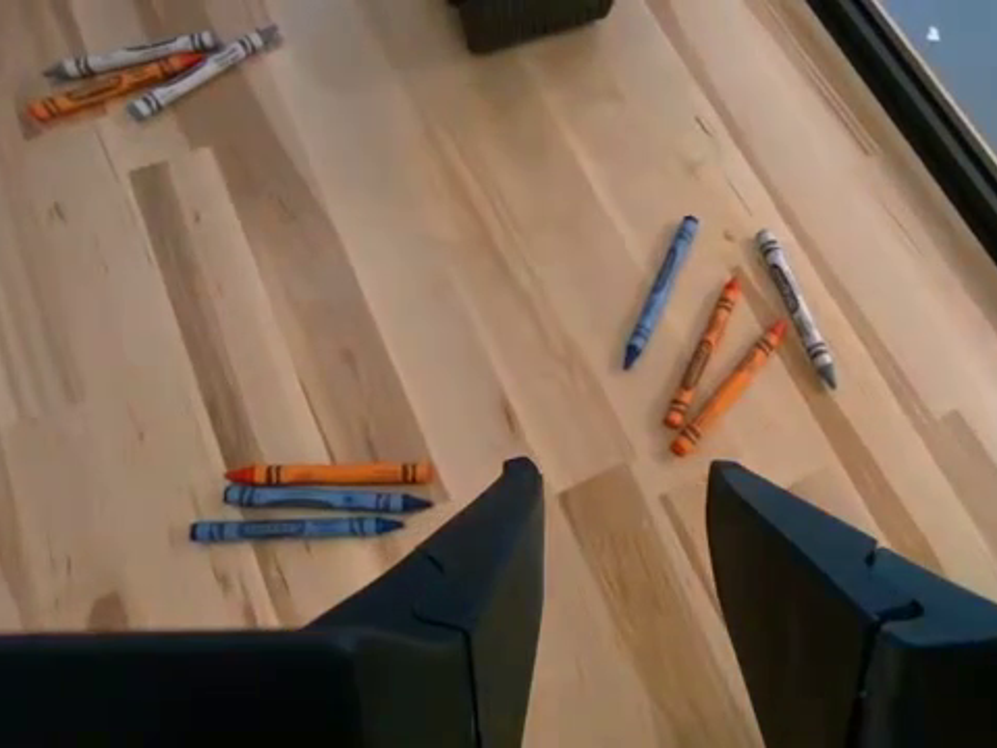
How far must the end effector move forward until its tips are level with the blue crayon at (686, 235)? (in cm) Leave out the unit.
26.6
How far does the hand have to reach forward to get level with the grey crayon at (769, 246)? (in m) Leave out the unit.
0.265
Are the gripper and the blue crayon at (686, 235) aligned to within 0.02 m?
No
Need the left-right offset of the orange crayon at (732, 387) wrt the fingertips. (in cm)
right: 6.8
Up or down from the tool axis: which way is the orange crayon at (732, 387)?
down
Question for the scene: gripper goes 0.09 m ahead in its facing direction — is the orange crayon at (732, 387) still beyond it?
Yes
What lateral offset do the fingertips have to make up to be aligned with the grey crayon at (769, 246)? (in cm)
right: 9.5
